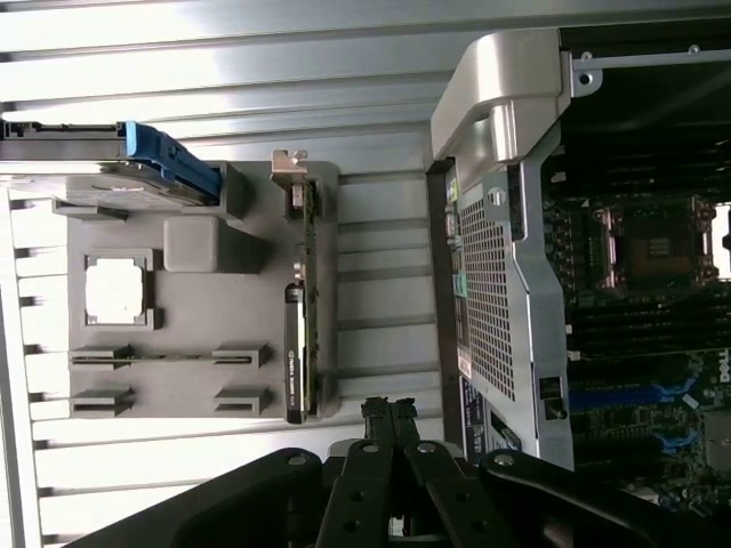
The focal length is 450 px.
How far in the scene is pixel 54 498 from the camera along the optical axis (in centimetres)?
37.5

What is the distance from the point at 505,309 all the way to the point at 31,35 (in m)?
0.43

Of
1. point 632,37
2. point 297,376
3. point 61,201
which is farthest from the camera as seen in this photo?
point 61,201

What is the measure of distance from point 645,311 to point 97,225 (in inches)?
17.48

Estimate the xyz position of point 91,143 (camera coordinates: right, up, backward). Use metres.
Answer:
(-0.130, 0.065, -0.213)

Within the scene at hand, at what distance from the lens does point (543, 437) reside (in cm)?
20.4

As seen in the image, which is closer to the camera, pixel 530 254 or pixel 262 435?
pixel 530 254

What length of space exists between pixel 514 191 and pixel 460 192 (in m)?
0.09

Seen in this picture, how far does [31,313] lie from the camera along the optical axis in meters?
0.37

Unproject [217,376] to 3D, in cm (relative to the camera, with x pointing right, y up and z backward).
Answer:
(-11.9, -7.9, -36.5)

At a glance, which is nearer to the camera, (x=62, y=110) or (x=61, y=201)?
(x=61, y=201)

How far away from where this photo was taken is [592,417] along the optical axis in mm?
357

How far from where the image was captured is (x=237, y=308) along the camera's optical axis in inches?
14.37

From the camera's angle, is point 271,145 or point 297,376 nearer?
point 297,376

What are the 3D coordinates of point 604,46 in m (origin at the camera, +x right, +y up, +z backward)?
(0.109, 0.106, -0.202)

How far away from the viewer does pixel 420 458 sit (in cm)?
10.6

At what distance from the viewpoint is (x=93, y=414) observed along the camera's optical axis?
340 mm

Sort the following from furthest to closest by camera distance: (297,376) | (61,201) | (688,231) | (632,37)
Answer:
(688,231)
(61,201)
(297,376)
(632,37)

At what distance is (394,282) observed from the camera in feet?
1.22

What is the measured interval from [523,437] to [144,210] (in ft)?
1.02

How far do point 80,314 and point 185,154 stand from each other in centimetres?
18.8

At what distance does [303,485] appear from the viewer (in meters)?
0.10

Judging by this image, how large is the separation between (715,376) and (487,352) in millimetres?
225
